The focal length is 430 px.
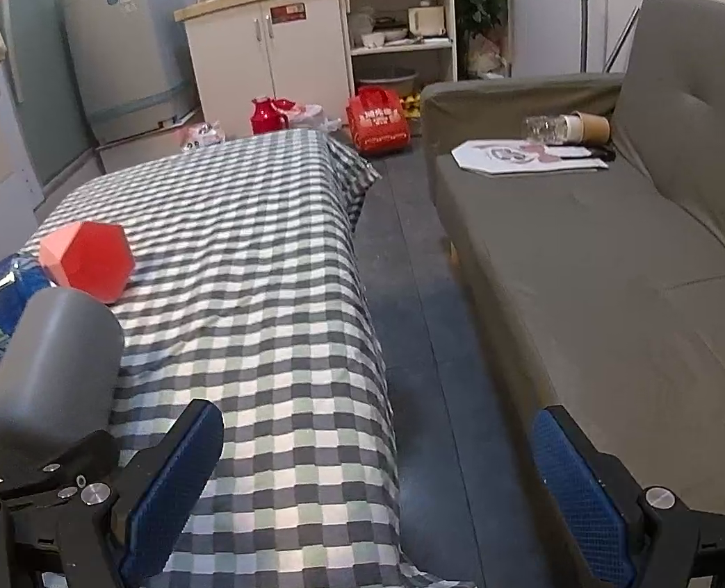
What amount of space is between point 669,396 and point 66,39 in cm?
245.6

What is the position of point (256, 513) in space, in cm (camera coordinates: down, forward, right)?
(9.5, 16.5, -4.6)

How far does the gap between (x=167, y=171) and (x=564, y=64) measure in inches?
58.97

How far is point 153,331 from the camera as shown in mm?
270

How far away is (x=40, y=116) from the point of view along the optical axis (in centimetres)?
133.3

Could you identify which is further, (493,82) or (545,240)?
(493,82)

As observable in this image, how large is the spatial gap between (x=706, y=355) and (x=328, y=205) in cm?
50.4

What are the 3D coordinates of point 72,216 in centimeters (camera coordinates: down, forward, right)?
(-9.8, 46.0, -37.9)

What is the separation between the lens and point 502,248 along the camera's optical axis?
0.646m

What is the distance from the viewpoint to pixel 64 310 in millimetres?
194

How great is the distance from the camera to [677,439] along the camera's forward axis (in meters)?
0.351

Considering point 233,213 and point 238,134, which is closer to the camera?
point 233,213

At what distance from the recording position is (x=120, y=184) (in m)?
0.512

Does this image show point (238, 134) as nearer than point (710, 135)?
No

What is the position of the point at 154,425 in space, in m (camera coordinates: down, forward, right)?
(0.072, 0.207, -0.114)

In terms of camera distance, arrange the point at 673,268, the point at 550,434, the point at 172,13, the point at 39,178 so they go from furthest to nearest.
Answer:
the point at 172,13 → the point at 39,178 → the point at 673,268 → the point at 550,434

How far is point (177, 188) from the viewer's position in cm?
45.9

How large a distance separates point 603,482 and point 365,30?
6.959ft

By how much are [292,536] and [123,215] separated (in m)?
0.411

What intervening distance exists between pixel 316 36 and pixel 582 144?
125.8cm

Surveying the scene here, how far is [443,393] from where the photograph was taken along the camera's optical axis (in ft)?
2.695

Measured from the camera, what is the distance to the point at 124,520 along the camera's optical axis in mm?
63

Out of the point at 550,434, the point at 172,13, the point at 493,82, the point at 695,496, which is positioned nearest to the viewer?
the point at 550,434
